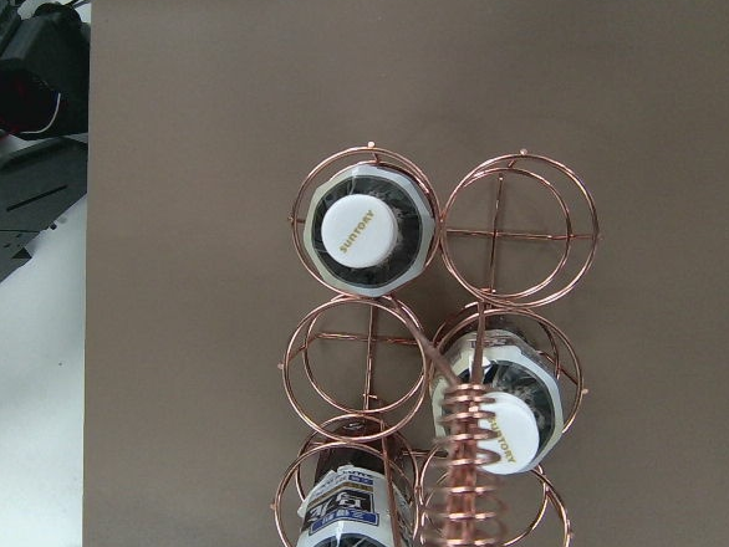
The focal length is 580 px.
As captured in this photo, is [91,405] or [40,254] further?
[40,254]

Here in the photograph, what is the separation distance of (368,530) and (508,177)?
0.900 ft

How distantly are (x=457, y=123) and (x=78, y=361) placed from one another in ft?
1.421

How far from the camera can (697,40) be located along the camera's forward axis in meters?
0.419

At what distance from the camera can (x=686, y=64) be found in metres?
0.420

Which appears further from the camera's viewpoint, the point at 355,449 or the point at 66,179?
the point at 66,179

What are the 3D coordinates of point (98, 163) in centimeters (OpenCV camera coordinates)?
(-21.4, -8.9, 46.6)

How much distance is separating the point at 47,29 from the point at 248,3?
160 mm

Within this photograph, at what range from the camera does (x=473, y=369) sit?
241mm

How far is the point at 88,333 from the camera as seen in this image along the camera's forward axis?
0.474 m

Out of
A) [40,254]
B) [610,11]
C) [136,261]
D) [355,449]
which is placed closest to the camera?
[355,449]

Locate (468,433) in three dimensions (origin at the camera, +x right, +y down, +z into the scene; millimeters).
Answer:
(40, 62, 223)

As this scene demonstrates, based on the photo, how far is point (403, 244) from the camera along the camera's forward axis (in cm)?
25.7

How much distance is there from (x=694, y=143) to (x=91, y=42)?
467 mm

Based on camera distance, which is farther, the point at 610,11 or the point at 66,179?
the point at 66,179

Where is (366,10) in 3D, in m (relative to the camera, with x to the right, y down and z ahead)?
(0.001, -0.199, 0.441)

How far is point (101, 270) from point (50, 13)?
246 millimetres

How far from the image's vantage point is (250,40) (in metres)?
0.451

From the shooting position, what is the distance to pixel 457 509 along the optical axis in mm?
214

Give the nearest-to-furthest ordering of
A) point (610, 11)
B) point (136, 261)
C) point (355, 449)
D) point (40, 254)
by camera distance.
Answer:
1. point (355, 449)
2. point (610, 11)
3. point (136, 261)
4. point (40, 254)

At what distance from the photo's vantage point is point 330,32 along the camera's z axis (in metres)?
0.445

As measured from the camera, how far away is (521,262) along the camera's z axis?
438mm

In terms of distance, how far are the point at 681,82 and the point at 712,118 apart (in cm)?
3.4
